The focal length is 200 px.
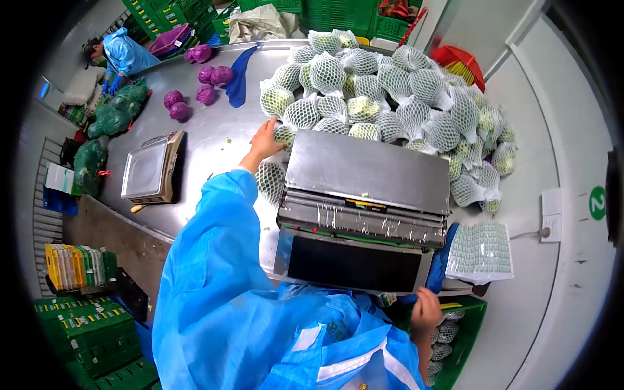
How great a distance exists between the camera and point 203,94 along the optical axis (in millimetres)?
710

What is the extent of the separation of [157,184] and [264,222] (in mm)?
475

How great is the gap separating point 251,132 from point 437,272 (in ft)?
2.93

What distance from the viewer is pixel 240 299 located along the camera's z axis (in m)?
0.19

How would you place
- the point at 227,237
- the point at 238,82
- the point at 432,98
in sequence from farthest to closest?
the point at 238,82 > the point at 432,98 > the point at 227,237

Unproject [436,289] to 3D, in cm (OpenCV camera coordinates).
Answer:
(43.6, 33.8, 57.2)

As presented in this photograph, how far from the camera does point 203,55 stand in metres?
0.77

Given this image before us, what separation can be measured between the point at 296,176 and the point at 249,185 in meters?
0.15

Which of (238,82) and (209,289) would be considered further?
(238,82)

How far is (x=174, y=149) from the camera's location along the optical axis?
679 mm

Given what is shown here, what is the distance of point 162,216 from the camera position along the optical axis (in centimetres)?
69.3

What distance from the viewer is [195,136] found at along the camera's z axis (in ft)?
2.48

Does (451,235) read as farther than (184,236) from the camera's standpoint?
Yes

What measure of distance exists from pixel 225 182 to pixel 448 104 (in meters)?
0.68

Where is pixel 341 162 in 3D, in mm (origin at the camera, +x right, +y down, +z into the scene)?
(68, -94, 538)

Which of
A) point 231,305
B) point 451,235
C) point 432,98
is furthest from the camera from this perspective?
point 451,235

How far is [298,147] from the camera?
553mm

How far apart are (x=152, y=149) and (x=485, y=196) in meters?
1.36

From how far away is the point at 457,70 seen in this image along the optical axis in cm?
63.6

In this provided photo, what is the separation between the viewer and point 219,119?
778 millimetres

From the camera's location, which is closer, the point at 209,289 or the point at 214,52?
the point at 209,289

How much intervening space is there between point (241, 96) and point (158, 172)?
19.07 inches

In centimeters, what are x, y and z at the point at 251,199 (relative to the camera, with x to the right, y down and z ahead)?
(-14.0, 0.5, 41.6)
